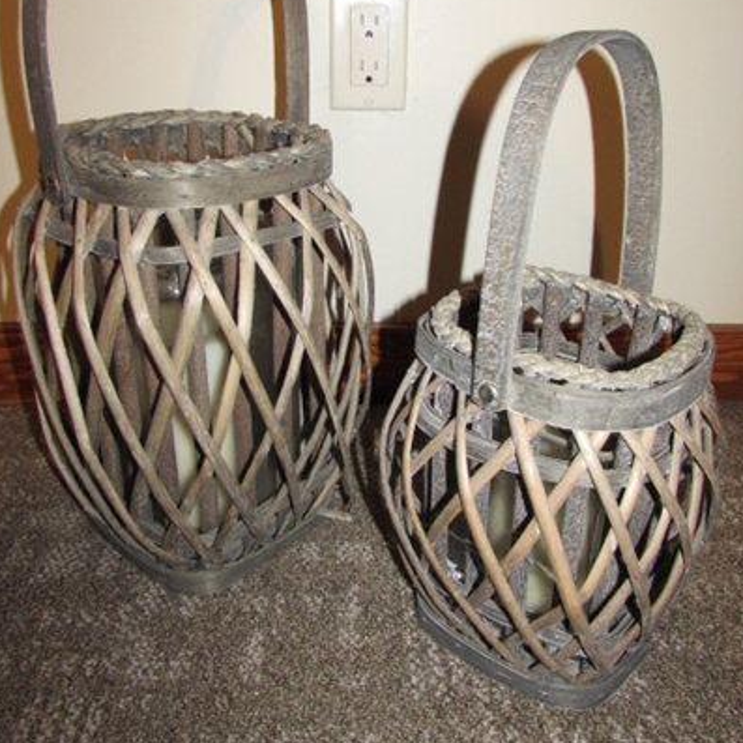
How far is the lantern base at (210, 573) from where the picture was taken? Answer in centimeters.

67.9 centimeters.

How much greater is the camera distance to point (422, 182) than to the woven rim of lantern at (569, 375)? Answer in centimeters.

38.4 centimeters.

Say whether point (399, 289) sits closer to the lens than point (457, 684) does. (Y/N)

N.

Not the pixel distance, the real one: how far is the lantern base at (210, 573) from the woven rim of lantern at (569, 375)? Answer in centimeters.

32.4 centimeters.

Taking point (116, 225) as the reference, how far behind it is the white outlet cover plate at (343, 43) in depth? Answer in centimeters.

24.5 centimeters.

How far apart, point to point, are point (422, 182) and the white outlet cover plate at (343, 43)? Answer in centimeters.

15.3 centimeters.

